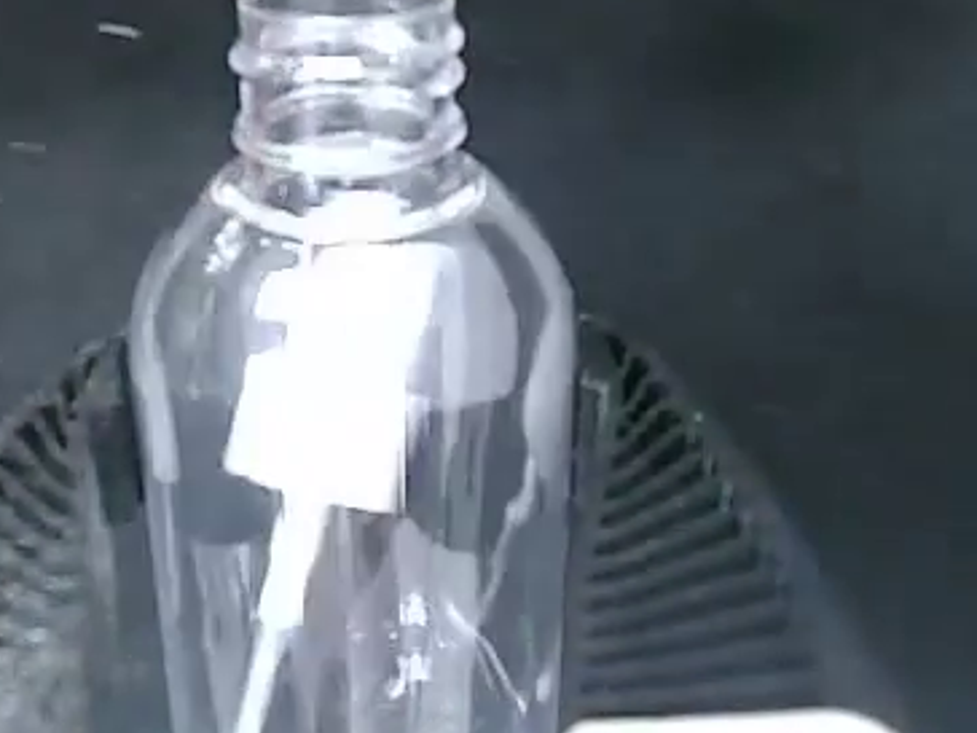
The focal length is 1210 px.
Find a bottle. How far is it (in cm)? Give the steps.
Location: (350, 342)
Edge pixels: (140, 421), (570, 421)
Span in the image = 570 − 140 = 430 px
Real span ≈ 4.1 cm
Depth = focal length × real span ÷ span in the image = 1210 × 4.1 ÷ 430 = 11.5 cm
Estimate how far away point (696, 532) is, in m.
0.100
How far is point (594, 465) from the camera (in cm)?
11.1
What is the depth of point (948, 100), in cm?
16.2
